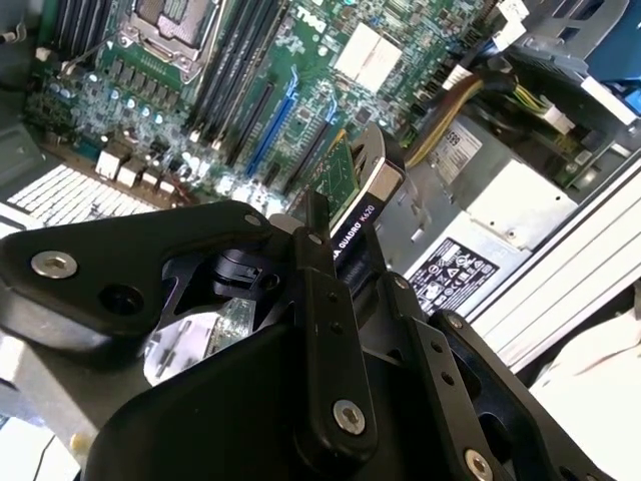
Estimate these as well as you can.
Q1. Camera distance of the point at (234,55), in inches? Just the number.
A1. 13.4

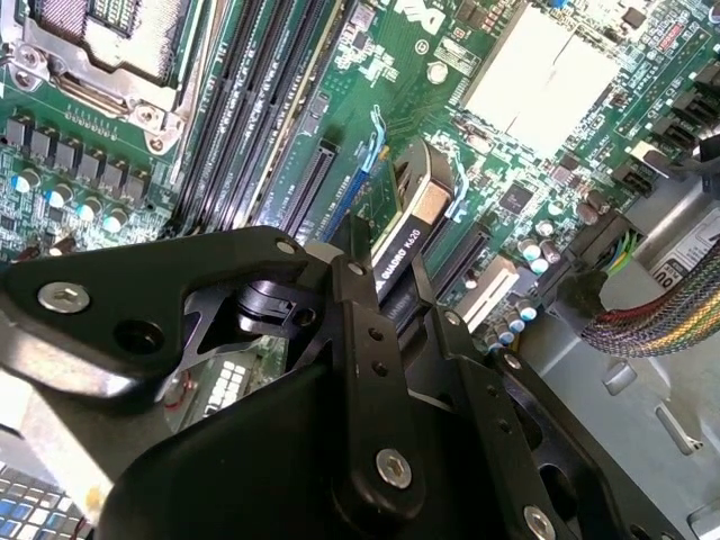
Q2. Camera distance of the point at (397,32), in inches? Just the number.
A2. 6.7

